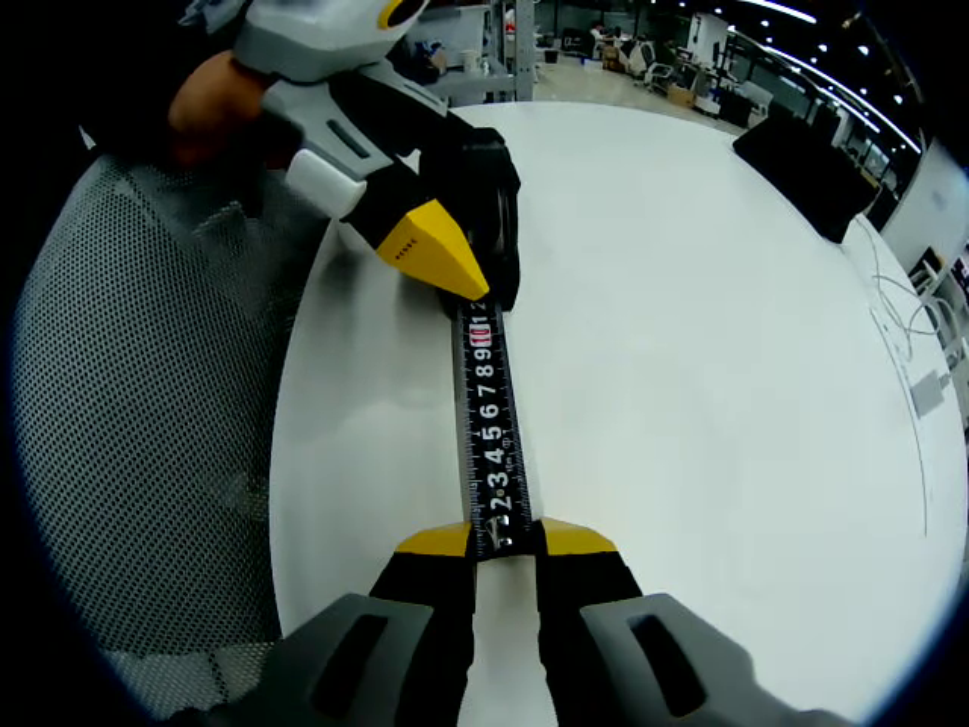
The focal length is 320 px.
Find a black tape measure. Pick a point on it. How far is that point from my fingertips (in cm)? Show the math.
Where the fingertips would meet: pixel (506, 519), depth ≈ 12.5 cm
Black tape measure: pixel (492, 462), depth ≈ 12.3 cm
Ahead = object depth - fingertip depth = 12.3 - 12.5 = -0.2 cm
Right of the fingertips ≈ -0.6 cm
Down from the fingertips ≈ -2.6 cm
Straight-line distance = √(ahead² + right² + down²) = √((-0.2)² + (-0.6)² + (-2.6)²) = 2.7 cm
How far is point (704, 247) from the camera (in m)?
0.200
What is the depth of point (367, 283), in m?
0.192
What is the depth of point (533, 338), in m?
0.166
